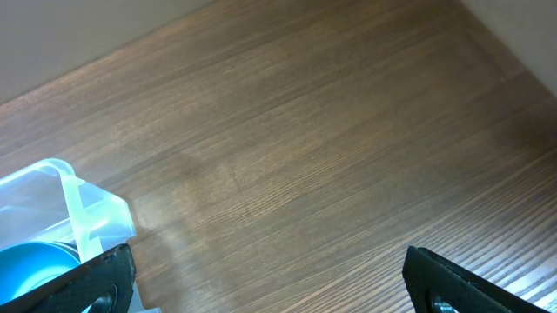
| claw alignment to the blue bowl at (36, 262) | 302 millimetres to the left, 196 millimetres down |
| forward gap from the gripper tips along the approach axis to the blue bowl at (36, 262) | 189 millimetres |
